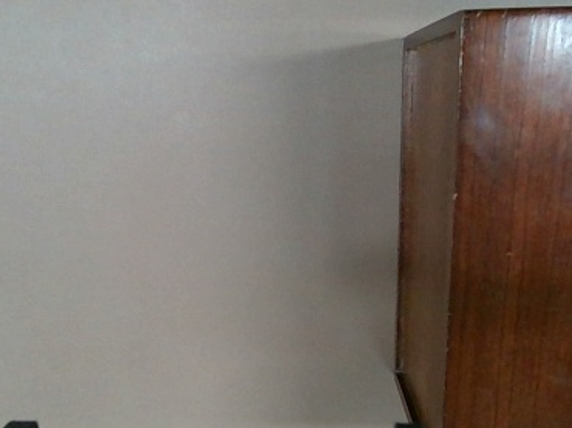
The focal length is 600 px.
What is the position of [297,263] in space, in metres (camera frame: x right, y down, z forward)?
(0.011, 0.051, 0.621)

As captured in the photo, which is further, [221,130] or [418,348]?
[221,130]

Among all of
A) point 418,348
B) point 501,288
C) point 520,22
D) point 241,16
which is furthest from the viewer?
point 241,16

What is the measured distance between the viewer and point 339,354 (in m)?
0.639

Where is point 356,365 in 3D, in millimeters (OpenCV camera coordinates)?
(74, 162, 641)

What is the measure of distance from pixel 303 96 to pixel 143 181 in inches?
7.22

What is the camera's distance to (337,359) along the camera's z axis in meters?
0.641

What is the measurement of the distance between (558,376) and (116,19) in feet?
1.603

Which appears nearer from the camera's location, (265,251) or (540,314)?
(540,314)

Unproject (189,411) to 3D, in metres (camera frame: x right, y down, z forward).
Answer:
(-0.109, 0.221, 0.658)

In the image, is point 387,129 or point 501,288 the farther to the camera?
point 387,129

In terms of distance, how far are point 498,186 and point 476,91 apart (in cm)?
6.1

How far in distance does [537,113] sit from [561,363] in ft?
0.554

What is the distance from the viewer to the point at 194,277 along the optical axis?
0.627 metres

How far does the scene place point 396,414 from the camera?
2.138ft

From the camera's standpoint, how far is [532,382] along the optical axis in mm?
413

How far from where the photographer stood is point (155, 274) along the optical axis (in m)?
0.628

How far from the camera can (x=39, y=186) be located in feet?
2.006

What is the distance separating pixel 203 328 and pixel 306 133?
0.234 metres

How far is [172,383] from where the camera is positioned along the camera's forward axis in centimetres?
65.3

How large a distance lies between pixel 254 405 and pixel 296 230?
0.203 meters

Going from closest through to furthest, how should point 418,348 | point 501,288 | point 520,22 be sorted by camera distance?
point 520,22, point 501,288, point 418,348

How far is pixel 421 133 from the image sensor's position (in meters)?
0.511
